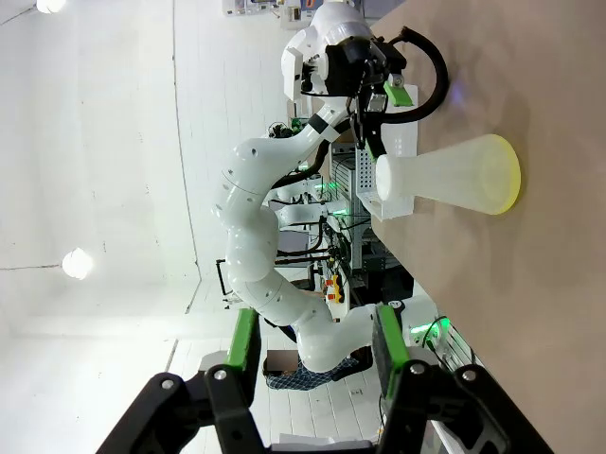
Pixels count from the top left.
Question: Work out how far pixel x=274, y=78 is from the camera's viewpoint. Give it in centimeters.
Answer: ~405.0 cm.

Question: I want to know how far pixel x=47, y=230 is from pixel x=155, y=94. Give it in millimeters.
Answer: ~2475 mm.

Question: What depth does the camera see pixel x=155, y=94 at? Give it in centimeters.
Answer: ~376.0 cm.

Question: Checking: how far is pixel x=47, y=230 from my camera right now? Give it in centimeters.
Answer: ~390.4 cm.

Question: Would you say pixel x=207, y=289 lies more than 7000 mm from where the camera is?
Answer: No.

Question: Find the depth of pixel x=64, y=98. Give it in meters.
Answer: ~3.457 m.

